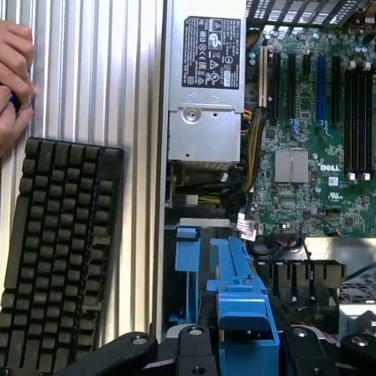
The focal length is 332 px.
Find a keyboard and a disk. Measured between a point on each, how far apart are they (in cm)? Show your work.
Keyboard: pixel (54, 250), depth ≈ 41.0 cm
Disk: pixel (242, 296), depth ≈ 11.3 cm
Difference across the image ≈ 21.3 cm
Depth difference = 41.0 − 11.3 = 29.7 cm
Straight-line distance = √(difference across the image² + depth difference²) = √(21.3² + 29.7²) = 36.5 cm
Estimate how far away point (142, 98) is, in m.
0.456
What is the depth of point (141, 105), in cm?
45.6
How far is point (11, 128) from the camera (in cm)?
40.8
